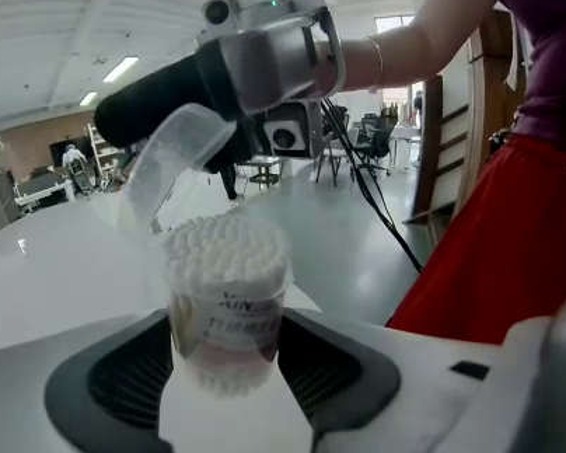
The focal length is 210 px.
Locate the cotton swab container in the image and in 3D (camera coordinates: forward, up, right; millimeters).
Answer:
(227, 284), at (78, -22, -20)

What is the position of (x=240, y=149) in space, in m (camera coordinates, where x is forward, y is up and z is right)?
(0.158, 0.061, -0.032)

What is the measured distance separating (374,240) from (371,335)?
2078mm

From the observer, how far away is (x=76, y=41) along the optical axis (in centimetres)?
116.0

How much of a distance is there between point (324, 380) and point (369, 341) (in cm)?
2.6

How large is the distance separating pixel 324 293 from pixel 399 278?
60.3cm

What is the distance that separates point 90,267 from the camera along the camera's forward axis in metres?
0.27

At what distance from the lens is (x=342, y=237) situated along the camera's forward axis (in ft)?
6.68

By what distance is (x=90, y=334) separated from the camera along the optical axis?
0.06 metres

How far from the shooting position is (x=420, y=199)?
2.04 meters

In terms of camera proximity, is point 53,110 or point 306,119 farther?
point 53,110

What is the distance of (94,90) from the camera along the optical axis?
2.56 m

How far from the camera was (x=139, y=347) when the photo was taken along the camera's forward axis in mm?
69

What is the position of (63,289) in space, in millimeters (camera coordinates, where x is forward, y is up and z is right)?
(210, -110, -326)

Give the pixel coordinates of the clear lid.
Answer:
(175,160)

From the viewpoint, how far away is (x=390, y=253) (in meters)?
1.82

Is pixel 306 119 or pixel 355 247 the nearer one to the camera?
pixel 306 119

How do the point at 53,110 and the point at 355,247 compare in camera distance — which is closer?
the point at 355,247

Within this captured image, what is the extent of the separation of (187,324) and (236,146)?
0.13 meters
